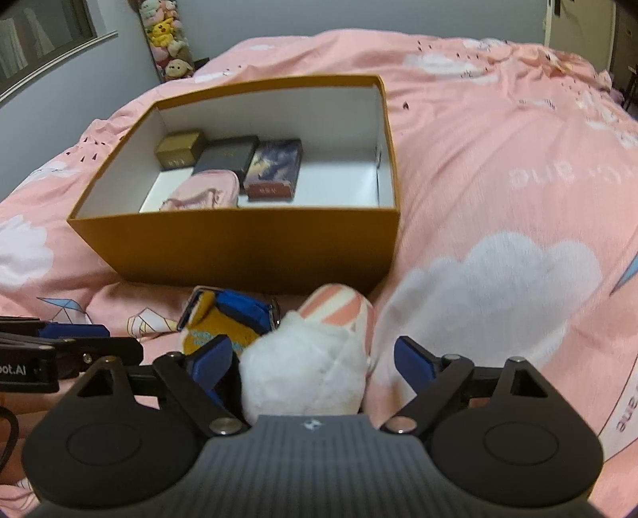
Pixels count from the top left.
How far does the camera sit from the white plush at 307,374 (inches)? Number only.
6.4

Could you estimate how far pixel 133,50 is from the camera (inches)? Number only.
49.8

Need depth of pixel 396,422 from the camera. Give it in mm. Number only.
57

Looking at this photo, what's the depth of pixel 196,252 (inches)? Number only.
9.0

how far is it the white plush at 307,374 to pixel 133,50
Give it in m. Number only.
2.178

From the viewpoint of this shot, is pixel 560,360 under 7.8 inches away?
yes

